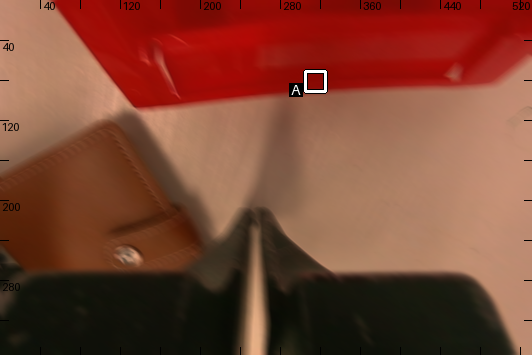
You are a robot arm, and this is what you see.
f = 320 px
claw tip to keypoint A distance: 2.8 inches
